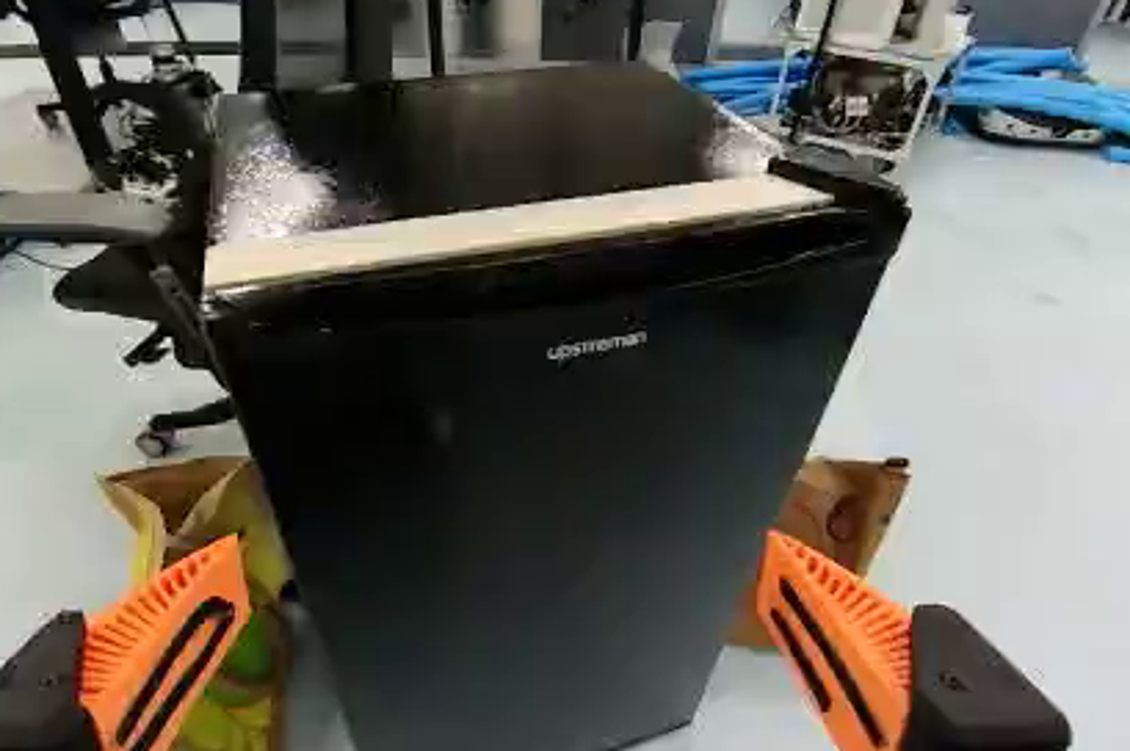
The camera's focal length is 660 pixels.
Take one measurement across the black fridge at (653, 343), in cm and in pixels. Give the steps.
Real size ≈ 45.6 cm
Opposite edges: (266, 477), (885, 264)
Apparent size = √((885 - 266)² + (477 - 264)²) = 655 px
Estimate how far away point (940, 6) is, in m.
2.272
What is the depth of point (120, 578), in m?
1.171
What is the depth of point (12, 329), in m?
1.759
